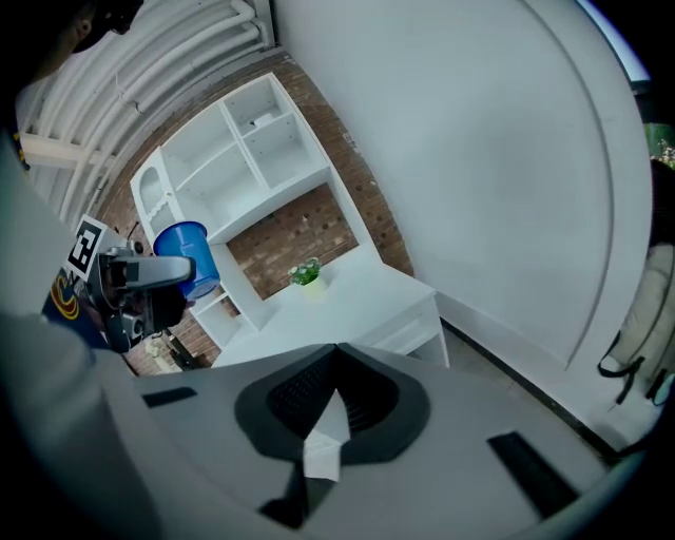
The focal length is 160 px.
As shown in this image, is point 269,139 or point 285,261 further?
point 285,261

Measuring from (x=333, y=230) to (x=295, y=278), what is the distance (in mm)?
408

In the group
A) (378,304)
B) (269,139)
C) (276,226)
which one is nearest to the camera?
(378,304)

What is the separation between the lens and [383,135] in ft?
2.12

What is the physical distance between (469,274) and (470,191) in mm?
398

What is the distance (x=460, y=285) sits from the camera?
0.73 metres

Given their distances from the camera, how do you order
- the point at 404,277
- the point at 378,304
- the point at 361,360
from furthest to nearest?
the point at 404,277 > the point at 378,304 > the point at 361,360

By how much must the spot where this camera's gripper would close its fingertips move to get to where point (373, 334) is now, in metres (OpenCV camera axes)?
(0.106, 0.135, 0.306)

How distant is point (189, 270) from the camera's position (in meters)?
0.13

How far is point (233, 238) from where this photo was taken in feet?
3.02

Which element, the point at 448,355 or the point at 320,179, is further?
the point at 448,355

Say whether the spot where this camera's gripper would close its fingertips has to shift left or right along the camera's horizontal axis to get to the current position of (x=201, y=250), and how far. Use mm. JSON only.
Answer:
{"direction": "left", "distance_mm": 153}

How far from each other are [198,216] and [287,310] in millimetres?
697

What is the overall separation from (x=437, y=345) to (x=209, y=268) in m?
0.72

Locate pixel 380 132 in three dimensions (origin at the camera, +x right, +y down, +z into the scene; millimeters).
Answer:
(214, -677, 648)

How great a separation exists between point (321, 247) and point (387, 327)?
72.3 centimetres

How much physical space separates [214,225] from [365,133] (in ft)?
3.35

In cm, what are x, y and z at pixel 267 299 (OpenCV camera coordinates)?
(-44.8, 20.7, 95.3)

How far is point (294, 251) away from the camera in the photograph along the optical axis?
1.00 m

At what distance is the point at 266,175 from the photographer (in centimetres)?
80.2

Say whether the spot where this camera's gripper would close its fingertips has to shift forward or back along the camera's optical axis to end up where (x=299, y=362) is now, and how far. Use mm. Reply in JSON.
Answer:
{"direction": "back", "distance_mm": 28}

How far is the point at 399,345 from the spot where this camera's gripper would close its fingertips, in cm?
41.7

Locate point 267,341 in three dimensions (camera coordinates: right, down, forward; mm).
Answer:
(-306, 325, 623)

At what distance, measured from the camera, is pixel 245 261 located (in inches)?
38.01

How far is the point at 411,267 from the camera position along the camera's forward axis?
1156mm

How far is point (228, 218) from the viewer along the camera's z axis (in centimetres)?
82.5

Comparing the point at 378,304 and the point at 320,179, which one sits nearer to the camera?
the point at 378,304
